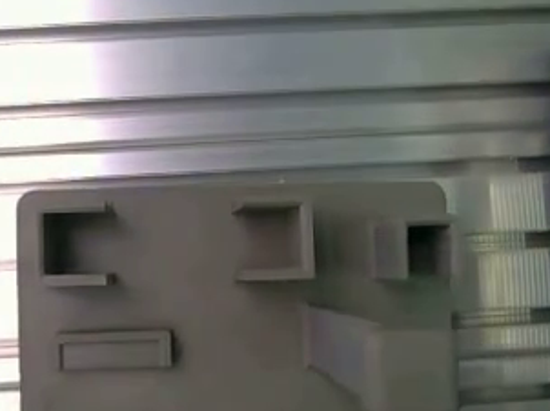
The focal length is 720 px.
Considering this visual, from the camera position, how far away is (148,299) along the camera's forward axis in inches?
13.98

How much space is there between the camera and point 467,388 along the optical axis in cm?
38.5

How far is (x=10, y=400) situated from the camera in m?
0.346

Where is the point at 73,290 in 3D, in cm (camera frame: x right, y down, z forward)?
(-10.0, 4.2, 35.0)

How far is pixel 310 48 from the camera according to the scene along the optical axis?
0.384 m

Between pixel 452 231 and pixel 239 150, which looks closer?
pixel 452 231

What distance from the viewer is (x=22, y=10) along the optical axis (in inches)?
14.25

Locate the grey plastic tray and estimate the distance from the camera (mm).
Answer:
(206, 282), 360 mm

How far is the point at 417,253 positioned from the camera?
1.203ft

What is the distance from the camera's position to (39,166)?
0.358 m

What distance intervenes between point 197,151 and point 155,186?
0.094 feet

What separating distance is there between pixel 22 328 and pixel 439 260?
0.205 metres

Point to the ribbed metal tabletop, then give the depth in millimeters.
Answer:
(241, 28), 379 millimeters

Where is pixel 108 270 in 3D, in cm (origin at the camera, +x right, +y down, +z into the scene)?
(-8.3, 3.2, 35.4)

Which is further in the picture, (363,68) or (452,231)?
(363,68)

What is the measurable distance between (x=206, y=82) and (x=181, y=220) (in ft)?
0.240

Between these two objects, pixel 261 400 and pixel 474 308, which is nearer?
pixel 261 400

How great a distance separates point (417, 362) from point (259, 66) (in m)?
0.199

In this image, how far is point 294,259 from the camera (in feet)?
1.137
